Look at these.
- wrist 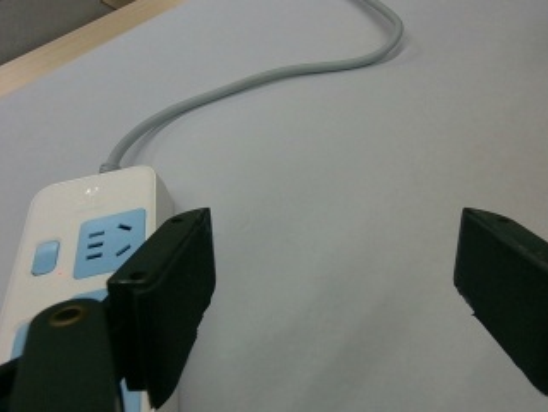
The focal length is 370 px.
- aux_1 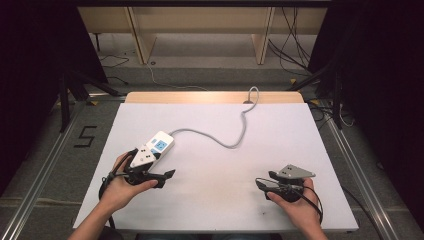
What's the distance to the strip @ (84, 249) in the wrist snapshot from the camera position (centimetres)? about 19.2cm
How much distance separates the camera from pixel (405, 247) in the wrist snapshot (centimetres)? about 19.9cm
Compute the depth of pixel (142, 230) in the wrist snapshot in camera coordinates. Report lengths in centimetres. about 19.3cm
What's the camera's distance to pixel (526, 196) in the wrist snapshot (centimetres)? about 21.1cm
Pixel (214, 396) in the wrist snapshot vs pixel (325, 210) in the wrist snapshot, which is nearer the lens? pixel (214, 396) in the wrist snapshot
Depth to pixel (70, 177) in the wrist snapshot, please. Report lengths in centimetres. about 26.8cm
